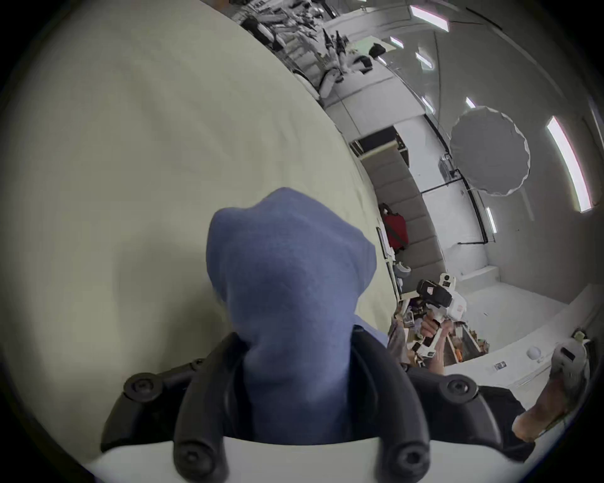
Tell me the distance from the camera to pixel (222, 204). Tell me briefly.
Approximately 12 cm.

What distance is pixel (255, 102) from the camera at? Tell me briefly.
About 22 cm.

How far off is pixel (444, 281) from pixel (363, 147)? Tell me briefly.
Somewhere around 462 cm.

Compute the depth of pixel (444, 281) in camera coordinates. Answer in a sentence.
I'd say 38 cm.

What's the depth of pixel (373, 195) in this frame? Tell me briefly.
About 116 cm from the camera.

How far apart are pixel (222, 204) and pixel (317, 174) in real space, point to point? Answer in a sentence.
The distance is about 24 cm.

So which is further, pixel (293, 137) or pixel (363, 147)? Answer in a sentence.
Pixel (363, 147) is the more distant one.

